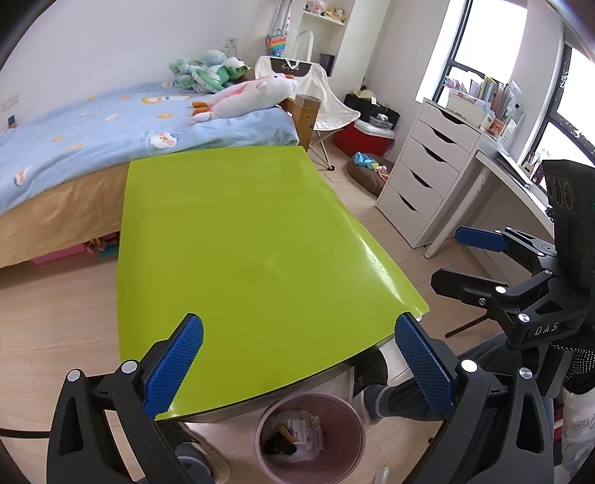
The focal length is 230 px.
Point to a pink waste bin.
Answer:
(337,466)

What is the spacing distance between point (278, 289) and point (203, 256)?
12.4 centimetres

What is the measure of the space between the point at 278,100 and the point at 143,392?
832mm

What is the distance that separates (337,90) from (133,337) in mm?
1972

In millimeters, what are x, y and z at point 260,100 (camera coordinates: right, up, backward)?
(-121, 460, -651)

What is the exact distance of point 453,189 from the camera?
0.84 m

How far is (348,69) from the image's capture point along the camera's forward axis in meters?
1.45

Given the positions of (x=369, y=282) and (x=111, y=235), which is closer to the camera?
(x=369, y=282)

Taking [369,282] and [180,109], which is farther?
[180,109]

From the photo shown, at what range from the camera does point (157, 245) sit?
1.064 feet

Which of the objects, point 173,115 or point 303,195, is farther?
point 173,115

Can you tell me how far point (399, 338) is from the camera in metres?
0.10

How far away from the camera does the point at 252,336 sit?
10.40 inches

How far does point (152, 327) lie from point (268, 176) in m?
0.41

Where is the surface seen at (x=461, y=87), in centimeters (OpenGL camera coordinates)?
(80.7, 78.1, -74.8)

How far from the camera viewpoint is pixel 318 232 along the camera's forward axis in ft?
1.40

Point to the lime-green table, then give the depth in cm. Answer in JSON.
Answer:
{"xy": [240, 242], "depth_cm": 36.9}

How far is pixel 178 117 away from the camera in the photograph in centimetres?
70.0

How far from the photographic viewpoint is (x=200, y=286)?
0.30 metres
